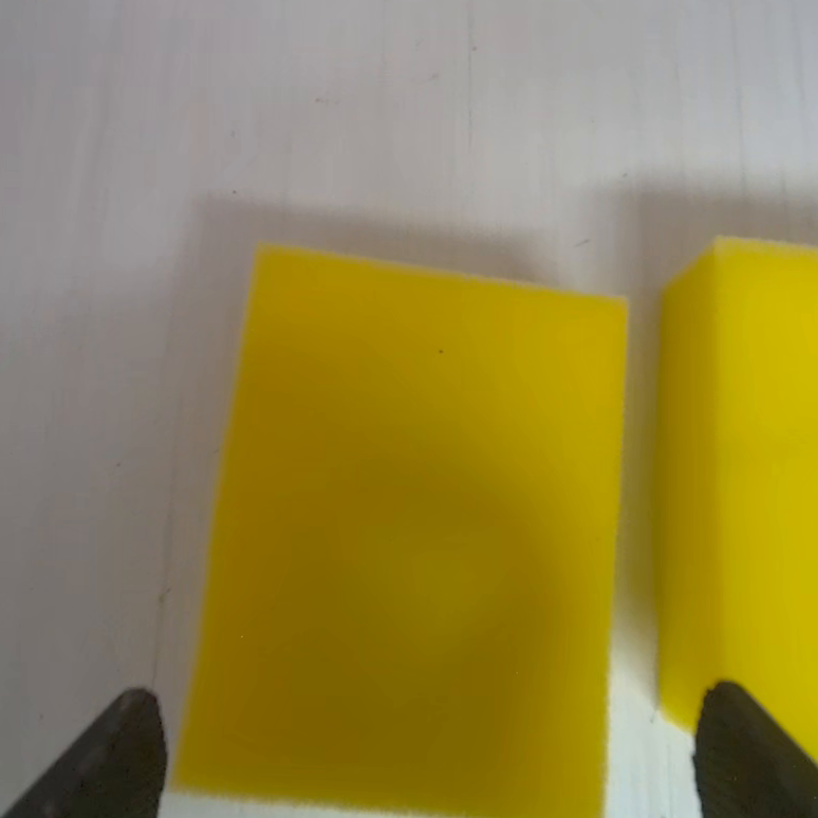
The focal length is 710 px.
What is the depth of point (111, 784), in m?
0.08
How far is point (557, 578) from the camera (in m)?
0.12
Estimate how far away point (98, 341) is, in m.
0.15
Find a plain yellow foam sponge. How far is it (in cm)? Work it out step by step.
Pixel: (401, 668)
Edges: (215, 514), (612, 575)
Size in the image = √((612 − 215)² + (575 − 514)²) = 402 px
Actual size ≈ 6.8 cm
Distance from the camera = focal length × actual size ÷ size in the image = 710 × 6.8 ÷ 402 = 12.0 cm
